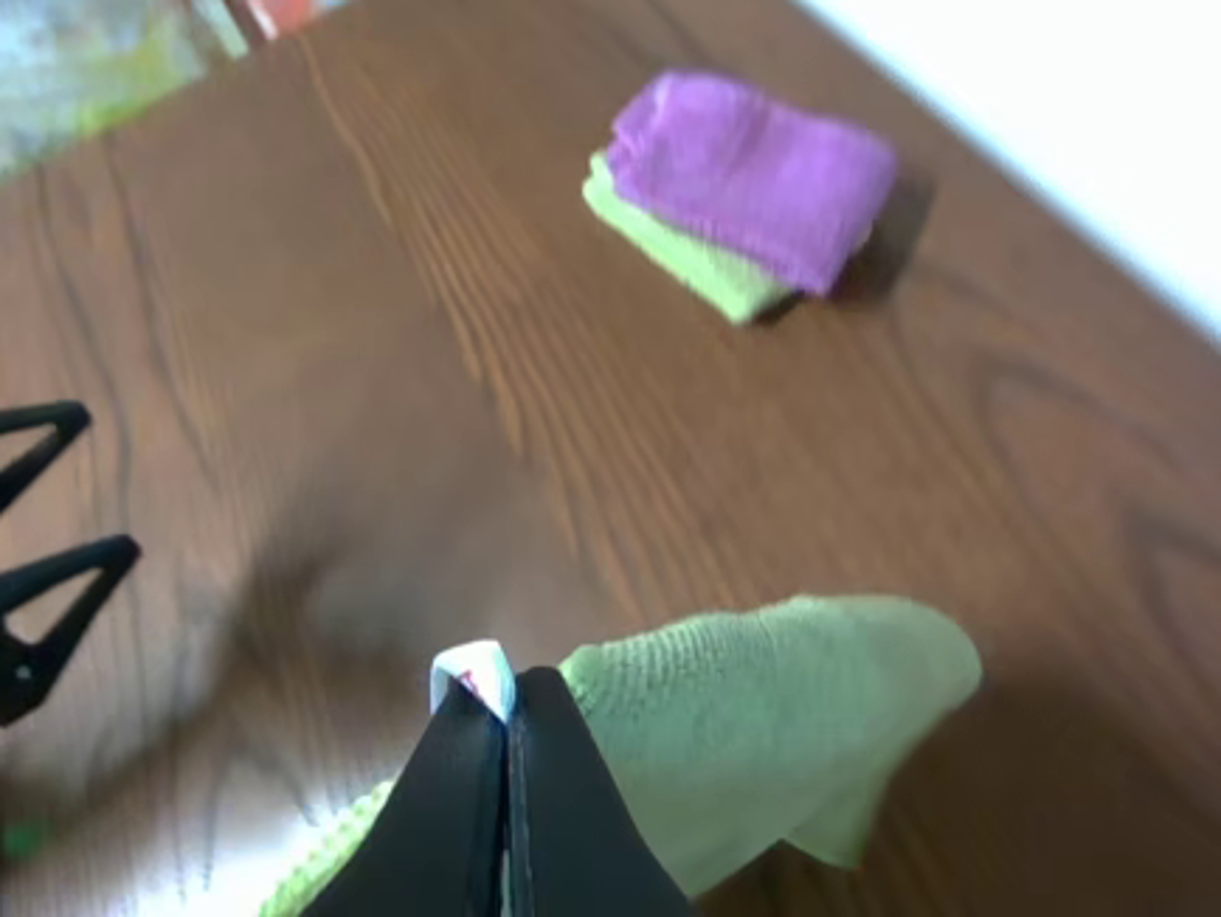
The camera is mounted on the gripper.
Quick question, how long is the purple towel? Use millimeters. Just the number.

160

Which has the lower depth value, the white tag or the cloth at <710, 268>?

white tag

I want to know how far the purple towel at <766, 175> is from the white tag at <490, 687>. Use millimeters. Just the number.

494

